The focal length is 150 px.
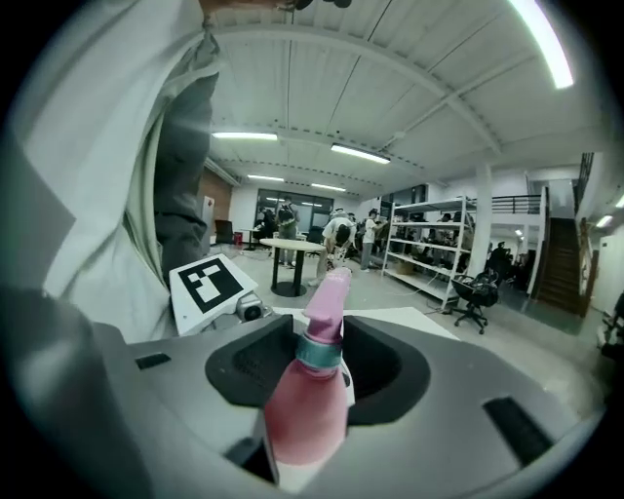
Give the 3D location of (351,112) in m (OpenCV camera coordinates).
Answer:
(0.520, -1.912, 1.679)

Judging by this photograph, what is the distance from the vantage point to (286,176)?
4.386 meters

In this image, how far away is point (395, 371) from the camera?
0.043 m

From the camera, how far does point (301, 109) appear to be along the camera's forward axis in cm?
173.0

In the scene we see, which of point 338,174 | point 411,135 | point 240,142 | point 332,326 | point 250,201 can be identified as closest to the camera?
point 332,326

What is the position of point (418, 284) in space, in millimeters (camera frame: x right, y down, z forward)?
(1938, 741, 2397)

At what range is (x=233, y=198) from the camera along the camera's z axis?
15.934 ft

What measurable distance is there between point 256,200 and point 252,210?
0.386 metres

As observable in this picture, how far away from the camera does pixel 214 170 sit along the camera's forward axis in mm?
3526

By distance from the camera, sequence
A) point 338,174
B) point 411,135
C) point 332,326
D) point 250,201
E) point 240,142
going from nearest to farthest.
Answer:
point 332,326 → point 411,135 → point 240,142 → point 338,174 → point 250,201

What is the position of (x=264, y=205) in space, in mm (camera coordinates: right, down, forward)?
(-1788, -1398, 4962)

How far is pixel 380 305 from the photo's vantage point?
185.0 cm

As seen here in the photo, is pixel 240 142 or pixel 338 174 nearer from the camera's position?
pixel 240 142

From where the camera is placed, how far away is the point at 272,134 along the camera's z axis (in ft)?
6.876

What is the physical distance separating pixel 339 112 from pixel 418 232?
3.155 metres

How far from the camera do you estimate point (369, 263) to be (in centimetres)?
368.2

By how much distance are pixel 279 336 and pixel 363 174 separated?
438.4 centimetres

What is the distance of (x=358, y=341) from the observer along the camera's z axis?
6.6 centimetres

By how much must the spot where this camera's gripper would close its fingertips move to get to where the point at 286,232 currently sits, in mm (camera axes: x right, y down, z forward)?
(-536, -282, 2593)

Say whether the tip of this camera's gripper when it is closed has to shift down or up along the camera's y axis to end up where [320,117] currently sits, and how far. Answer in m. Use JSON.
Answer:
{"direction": "up", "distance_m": 2.045}

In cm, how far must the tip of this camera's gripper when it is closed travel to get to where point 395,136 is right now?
291.0

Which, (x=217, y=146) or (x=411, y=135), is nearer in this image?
(x=411, y=135)

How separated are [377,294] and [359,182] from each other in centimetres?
342.1

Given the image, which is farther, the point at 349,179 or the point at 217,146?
the point at 349,179

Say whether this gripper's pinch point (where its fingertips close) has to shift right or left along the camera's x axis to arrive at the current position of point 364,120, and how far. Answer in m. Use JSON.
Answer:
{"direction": "right", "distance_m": 0.747}

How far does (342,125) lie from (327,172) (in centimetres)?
197.5

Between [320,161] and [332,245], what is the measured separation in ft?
7.646
